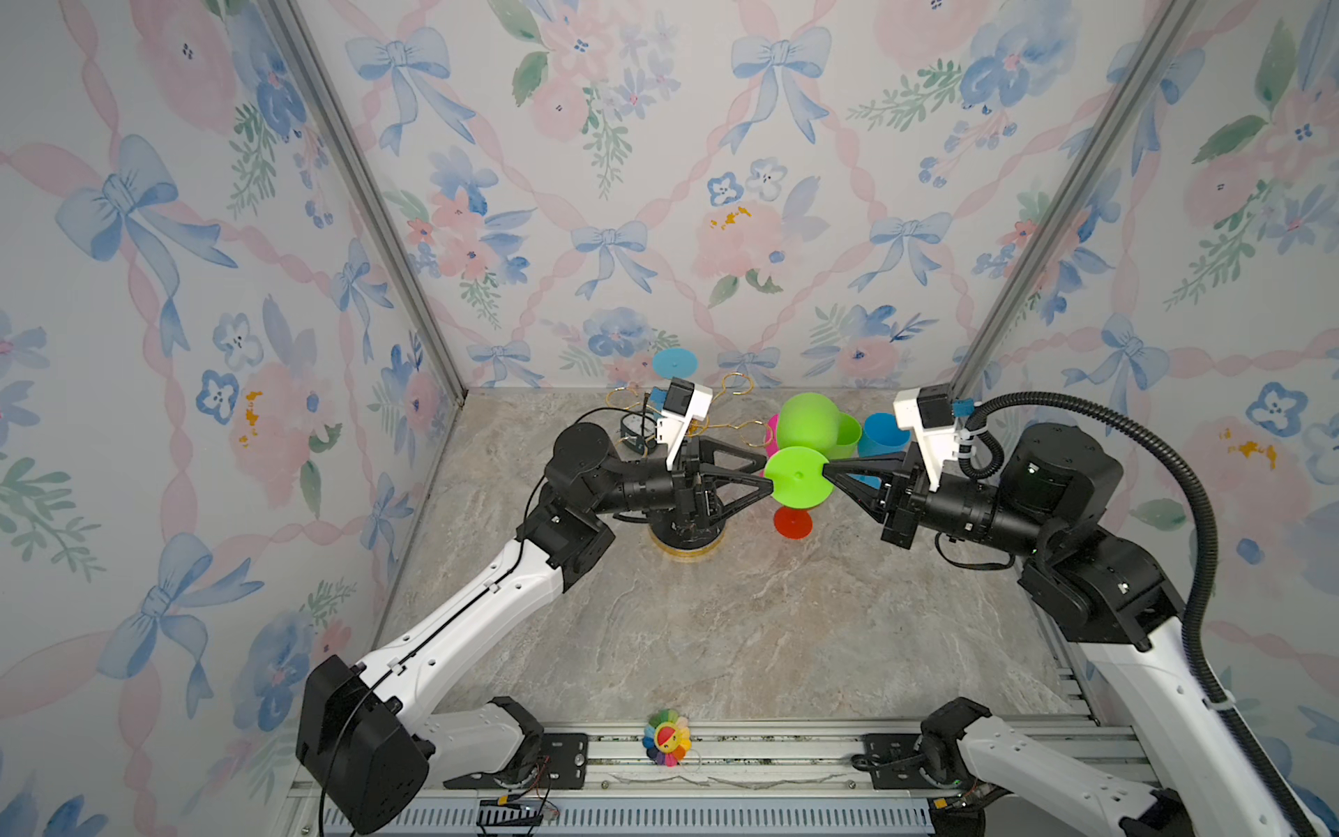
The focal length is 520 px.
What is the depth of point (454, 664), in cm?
43.4
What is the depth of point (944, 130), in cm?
83.3
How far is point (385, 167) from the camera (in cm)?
87.6
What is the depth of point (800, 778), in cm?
75.0
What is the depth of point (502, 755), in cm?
62.6
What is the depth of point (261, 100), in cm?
68.3
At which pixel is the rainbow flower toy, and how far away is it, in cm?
(667, 739), 76.6 cm
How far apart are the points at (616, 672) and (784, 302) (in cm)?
78.0
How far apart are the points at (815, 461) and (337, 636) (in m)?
0.798
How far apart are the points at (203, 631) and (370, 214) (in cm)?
68.1
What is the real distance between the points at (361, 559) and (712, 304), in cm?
82.5
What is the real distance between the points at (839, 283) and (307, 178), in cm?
91.9
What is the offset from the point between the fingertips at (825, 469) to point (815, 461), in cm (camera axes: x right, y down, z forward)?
-1.1, -0.9, -0.3
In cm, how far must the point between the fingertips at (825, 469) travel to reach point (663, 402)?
18.6
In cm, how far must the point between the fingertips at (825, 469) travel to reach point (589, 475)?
24.7
